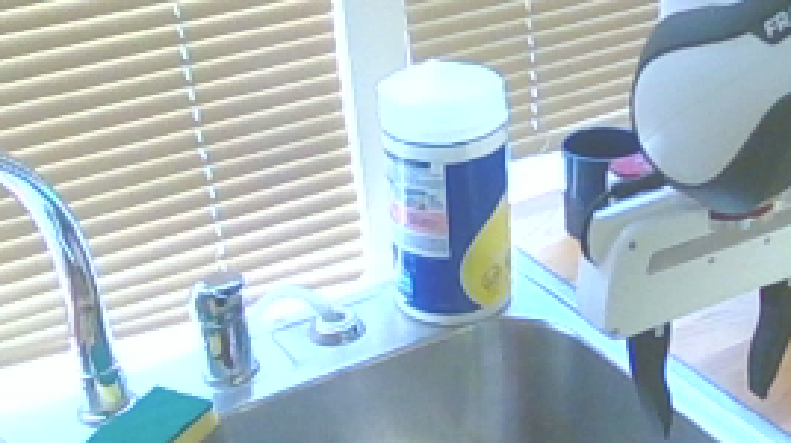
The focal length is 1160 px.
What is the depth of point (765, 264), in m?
0.737
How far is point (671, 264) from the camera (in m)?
0.697
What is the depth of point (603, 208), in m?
0.675
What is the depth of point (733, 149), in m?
0.525
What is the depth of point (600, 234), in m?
0.680
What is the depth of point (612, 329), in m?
0.693
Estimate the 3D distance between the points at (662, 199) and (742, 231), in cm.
6.3
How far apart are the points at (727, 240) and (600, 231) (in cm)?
9.0
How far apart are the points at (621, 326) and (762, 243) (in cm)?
11.0
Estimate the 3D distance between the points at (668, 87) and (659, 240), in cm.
16.6
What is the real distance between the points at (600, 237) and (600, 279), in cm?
2.5
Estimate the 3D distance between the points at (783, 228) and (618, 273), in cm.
12.6
